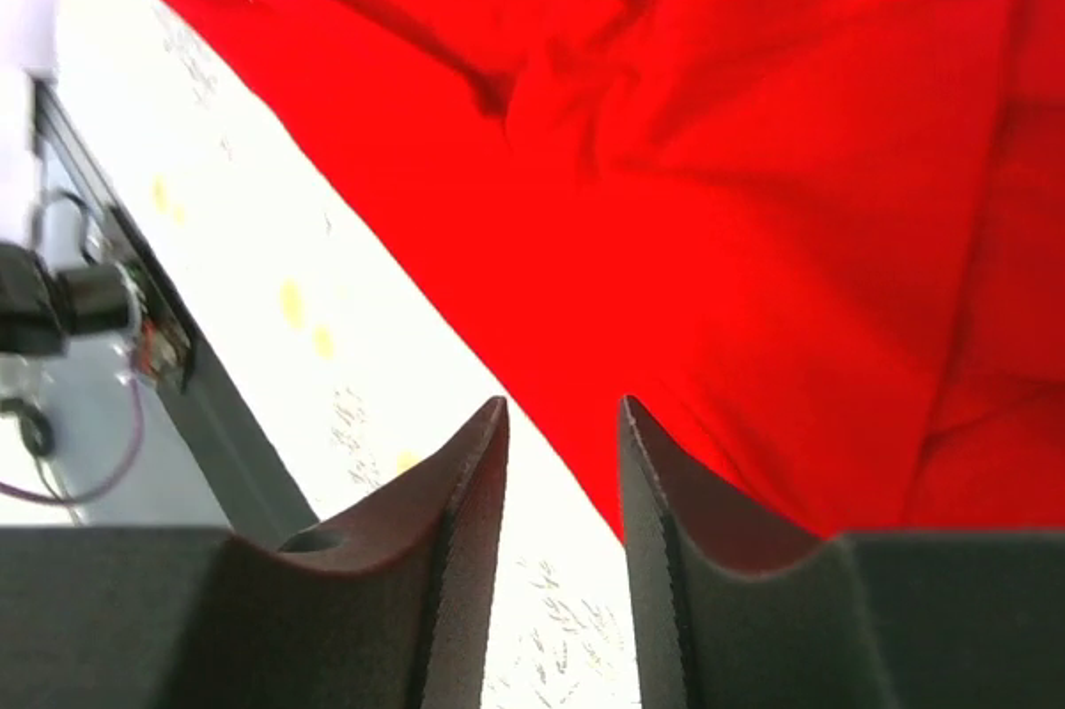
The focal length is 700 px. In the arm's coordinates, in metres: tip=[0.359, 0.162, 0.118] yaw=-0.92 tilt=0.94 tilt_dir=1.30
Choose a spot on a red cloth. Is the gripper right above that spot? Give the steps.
Red cloth: pixel (769, 163)
Going straight down, the gripper lands at: (750, 344)
Gap right in the image ≈ 0.000 m
Gap up in the image ≈ 0.056 m
Image right, in the arm's axes = (cos(yaw), sin(yaw)) = (cos(-0.92), sin(-0.92)) = (0.606, -0.796)
Image up, in the arm's axes = (-sin(yaw), cos(yaw)) = (0.796, 0.606)
Move = gap right × image right + gap up × image up = 0.000 × (0.606, -0.796) + 0.056 × (0.796, 0.606) = (0.045, 0.034) m
Target = tip + move = (0.359, 0.162) + (0.045, 0.034) = (0.404, 0.196) m
Distance to move = √(0.045² + 0.034²) = 0.056 m
Lined up (within 0.02 m)? 0.056 ≥ 0.02, so no
